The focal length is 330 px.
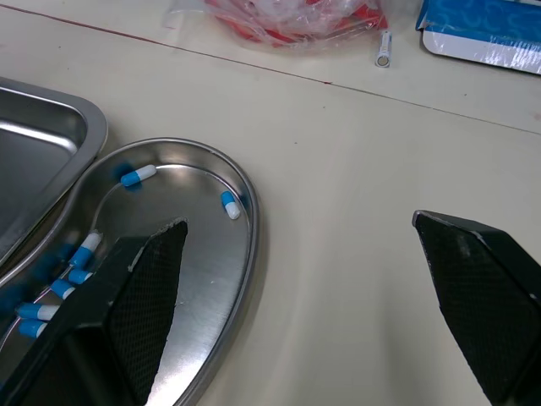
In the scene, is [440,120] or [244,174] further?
[440,120]

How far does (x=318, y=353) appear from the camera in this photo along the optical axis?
0.536 ft

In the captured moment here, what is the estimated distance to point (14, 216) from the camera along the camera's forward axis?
0.199 metres

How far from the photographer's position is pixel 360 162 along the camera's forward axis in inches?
9.57

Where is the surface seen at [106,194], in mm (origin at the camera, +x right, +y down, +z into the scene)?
(-105, -6, 207)

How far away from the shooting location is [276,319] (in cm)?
17.2

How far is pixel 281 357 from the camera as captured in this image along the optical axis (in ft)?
0.530

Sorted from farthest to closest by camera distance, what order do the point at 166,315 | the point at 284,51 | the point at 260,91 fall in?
the point at 284,51
the point at 260,91
the point at 166,315

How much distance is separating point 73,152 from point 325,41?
23.6 cm

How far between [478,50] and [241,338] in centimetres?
34.5

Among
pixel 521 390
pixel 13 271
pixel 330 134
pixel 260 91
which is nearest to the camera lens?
pixel 521 390

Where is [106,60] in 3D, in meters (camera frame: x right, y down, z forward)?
(-0.153, -0.133, 0.303)

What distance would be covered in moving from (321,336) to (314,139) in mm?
146

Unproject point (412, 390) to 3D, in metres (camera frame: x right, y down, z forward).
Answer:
(0.065, 0.087, 0.152)

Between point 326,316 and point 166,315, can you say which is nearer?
point 166,315

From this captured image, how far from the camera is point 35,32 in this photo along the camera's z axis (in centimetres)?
32.4

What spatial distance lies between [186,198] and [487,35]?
1.060 ft

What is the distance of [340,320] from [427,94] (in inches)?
9.11

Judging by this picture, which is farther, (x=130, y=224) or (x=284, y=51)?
(x=284, y=51)

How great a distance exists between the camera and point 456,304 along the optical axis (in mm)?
81

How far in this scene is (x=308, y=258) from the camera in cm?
19.4

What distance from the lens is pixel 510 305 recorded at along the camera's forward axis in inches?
2.47
